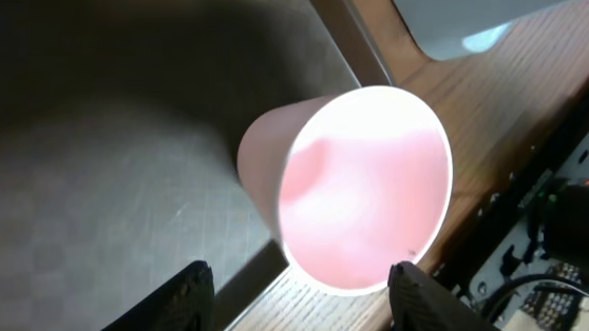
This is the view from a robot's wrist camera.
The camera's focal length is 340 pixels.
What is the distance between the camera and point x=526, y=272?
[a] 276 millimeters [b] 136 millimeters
a
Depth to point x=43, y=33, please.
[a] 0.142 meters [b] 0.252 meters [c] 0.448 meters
a
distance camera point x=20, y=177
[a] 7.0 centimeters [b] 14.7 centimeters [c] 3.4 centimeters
b
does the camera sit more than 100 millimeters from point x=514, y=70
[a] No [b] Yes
b
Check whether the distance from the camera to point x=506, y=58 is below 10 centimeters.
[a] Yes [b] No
b
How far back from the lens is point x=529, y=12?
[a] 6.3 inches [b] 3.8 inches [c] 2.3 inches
a
